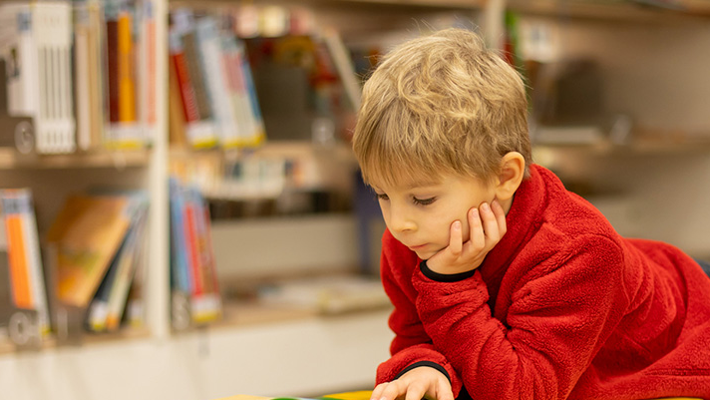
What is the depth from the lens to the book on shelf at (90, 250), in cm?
238.1
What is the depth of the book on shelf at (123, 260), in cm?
240.4
